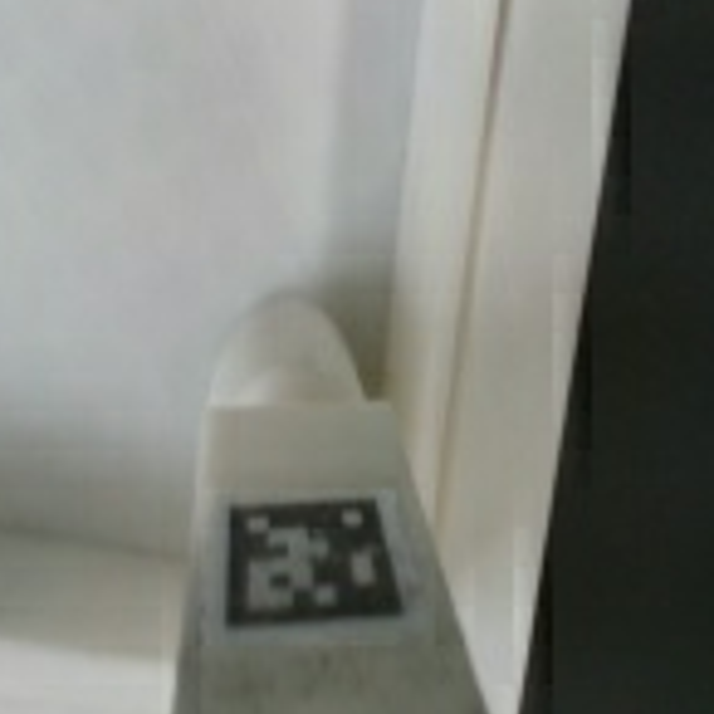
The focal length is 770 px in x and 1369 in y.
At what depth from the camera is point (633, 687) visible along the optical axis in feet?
0.61

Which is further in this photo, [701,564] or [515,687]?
[701,564]

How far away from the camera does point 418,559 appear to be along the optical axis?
95 mm

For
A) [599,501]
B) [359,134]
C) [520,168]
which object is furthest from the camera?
[599,501]

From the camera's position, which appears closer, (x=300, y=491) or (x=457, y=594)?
(x=300, y=491)

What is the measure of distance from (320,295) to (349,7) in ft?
0.11

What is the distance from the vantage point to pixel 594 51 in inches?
5.11

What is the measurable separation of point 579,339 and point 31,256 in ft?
0.37

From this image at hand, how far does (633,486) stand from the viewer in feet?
0.58

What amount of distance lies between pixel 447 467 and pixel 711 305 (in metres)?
0.07

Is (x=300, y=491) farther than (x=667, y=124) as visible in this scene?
No

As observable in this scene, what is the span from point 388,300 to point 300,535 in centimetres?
6.6

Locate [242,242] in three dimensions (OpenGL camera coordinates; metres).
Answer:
(-0.023, 0.013, -0.153)

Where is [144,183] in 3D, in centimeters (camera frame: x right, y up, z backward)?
(-4.1, 1.9, -14.8)

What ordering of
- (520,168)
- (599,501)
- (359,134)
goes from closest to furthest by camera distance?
1. (520,168)
2. (359,134)
3. (599,501)

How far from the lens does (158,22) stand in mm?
144

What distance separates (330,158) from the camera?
0.15 m

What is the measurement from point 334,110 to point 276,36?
0.044 feet

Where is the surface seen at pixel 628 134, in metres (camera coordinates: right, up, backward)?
(0.057, 0.026, -0.164)

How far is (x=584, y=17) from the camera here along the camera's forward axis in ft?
0.42

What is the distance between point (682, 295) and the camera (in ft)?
0.56

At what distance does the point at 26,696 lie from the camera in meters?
0.14
